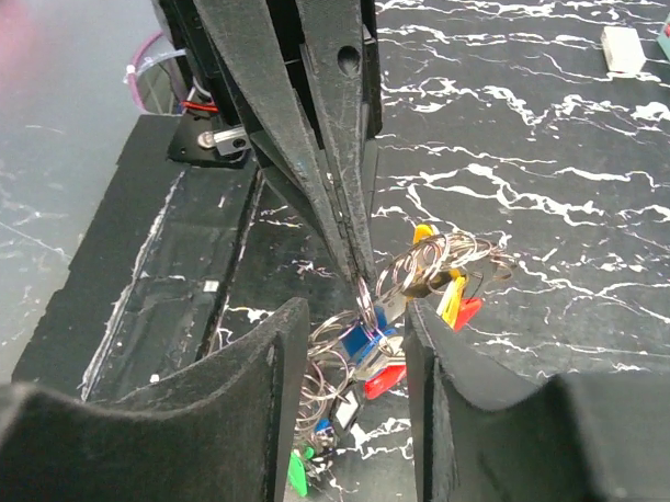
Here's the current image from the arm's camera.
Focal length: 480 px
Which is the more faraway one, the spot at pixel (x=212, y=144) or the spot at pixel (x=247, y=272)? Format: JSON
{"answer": "spot at pixel (x=212, y=144)"}

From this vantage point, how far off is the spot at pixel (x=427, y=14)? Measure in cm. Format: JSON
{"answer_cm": 53.0}

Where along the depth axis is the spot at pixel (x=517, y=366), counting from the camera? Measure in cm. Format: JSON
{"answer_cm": 31.1}

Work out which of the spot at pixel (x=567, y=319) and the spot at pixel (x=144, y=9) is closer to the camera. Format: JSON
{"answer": "spot at pixel (x=567, y=319)"}

